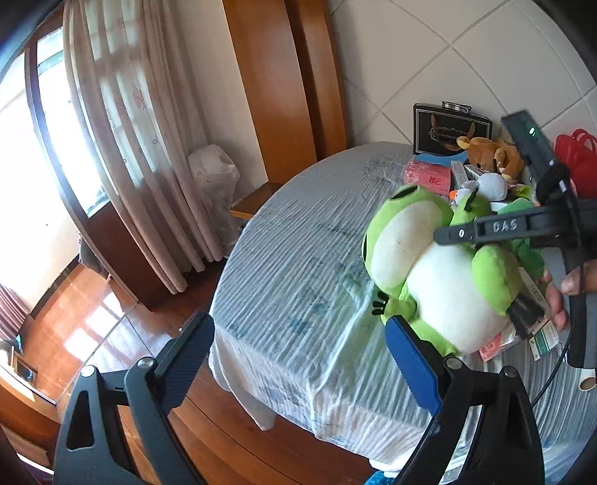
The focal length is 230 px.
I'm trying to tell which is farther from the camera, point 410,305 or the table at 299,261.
table at 299,261
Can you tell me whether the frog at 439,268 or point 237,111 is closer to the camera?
frog at 439,268
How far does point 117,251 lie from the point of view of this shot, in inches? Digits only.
42.2
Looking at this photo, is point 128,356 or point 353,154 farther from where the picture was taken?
point 128,356
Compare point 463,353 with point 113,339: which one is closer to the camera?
point 463,353
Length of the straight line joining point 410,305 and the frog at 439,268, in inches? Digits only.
1.8
